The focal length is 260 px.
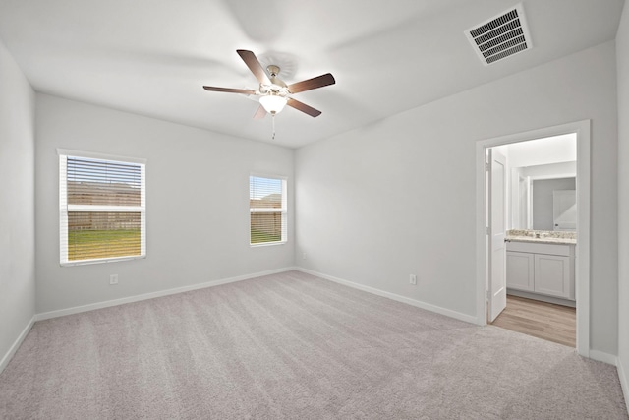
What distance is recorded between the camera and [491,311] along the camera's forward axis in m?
3.03

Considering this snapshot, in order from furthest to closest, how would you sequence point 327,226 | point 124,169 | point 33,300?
point 327,226, point 124,169, point 33,300

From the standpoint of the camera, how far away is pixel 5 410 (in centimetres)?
165

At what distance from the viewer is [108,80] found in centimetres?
273

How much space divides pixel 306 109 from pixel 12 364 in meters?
3.46

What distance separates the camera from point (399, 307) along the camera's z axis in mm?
3416

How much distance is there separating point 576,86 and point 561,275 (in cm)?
265

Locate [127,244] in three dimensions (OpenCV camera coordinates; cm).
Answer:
(-268, 49, 365)

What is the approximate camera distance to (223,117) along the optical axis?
3.79 meters

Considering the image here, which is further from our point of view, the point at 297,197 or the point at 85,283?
the point at 297,197

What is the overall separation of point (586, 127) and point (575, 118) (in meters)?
0.12

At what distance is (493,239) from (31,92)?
5.56 metres

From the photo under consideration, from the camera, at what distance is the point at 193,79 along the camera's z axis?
2.69 meters

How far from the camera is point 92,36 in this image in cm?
206

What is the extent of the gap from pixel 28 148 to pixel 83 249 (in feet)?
4.29

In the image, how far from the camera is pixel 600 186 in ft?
7.13

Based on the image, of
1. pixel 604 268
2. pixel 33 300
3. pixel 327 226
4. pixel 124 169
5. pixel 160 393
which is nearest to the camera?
pixel 160 393

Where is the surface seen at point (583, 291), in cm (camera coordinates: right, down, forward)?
(235, 71, 223)

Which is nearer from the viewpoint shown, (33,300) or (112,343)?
(112,343)

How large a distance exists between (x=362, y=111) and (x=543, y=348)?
3272 mm

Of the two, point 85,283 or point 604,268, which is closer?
point 604,268

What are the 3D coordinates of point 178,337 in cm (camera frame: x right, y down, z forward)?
(-138, 130, 260)

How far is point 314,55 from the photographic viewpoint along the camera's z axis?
228 cm
